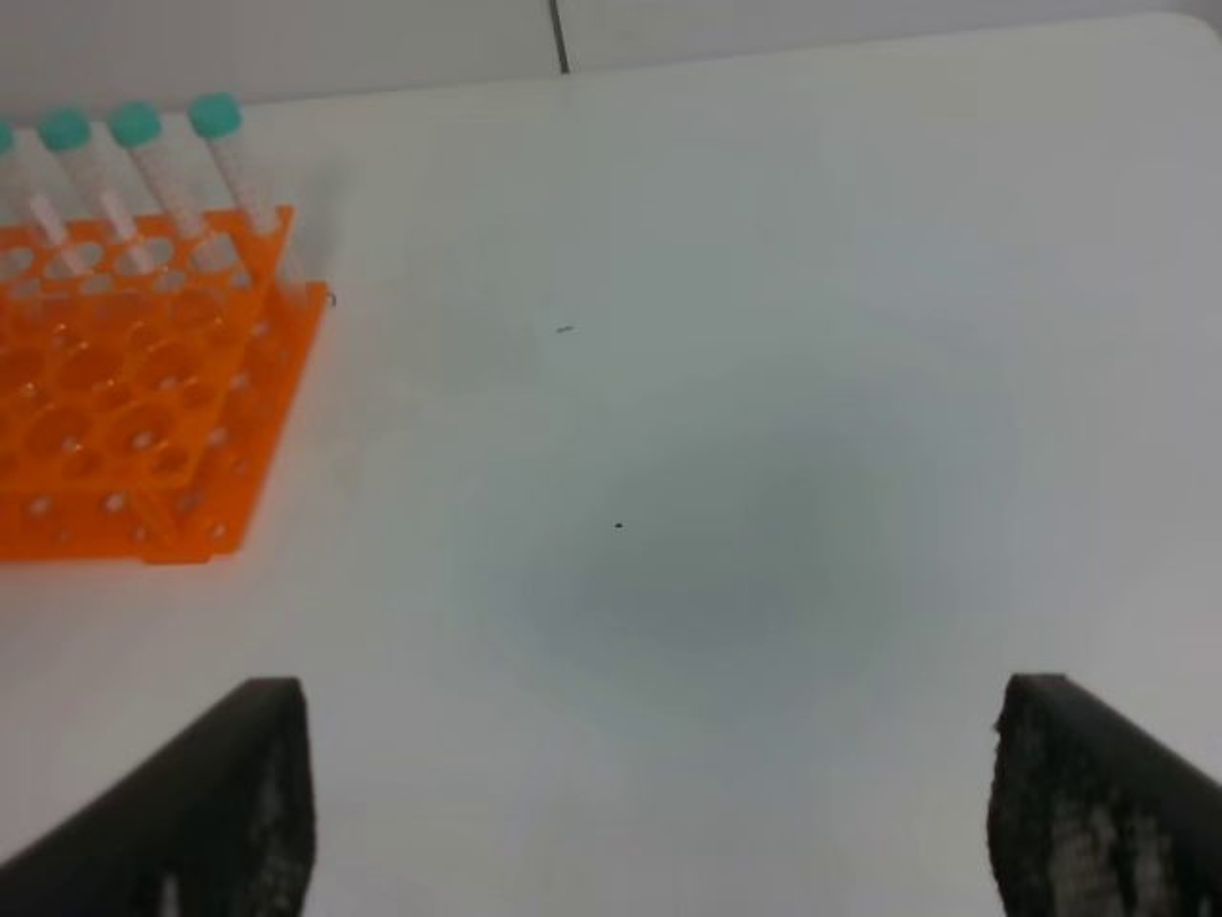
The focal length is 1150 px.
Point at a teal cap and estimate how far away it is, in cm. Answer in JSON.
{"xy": [214, 113], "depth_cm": 49.5}
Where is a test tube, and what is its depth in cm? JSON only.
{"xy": [65, 132], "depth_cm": 50.1}
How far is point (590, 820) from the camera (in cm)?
38.7
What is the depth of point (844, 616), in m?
0.425
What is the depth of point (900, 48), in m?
0.670
